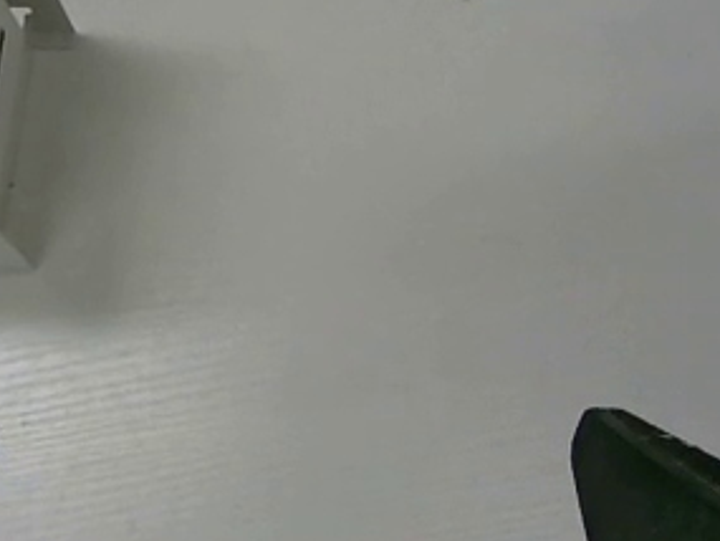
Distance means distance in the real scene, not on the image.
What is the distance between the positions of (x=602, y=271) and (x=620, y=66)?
0.282 ft

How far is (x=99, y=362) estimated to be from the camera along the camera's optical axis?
361mm

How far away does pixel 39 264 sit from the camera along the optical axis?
37.4 cm

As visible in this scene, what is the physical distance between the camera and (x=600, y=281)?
369 mm

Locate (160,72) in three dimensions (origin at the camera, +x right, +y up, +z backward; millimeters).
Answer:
(-82, 81, -402)

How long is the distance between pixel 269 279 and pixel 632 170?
14.3cm

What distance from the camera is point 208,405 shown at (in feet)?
1.164

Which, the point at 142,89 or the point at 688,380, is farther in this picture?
the point at 142,89

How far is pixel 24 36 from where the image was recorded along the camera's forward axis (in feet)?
1.295

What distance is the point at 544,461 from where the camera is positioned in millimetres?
347

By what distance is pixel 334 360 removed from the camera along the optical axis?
1.180ft

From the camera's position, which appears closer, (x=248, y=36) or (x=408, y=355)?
(x=408, y=355)

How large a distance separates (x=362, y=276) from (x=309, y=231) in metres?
0.027

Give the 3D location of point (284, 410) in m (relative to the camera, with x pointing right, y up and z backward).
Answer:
(-0.027, -0.050, -0.354)

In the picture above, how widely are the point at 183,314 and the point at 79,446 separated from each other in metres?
0.061

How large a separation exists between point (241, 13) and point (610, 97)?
151 millimetres

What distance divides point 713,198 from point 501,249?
0.081 m

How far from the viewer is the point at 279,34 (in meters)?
0.407

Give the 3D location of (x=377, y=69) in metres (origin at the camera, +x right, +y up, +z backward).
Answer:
(0.006, 0.080, -0.401)

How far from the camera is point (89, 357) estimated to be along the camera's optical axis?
36.1 centimetres

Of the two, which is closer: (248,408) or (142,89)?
(248,408)
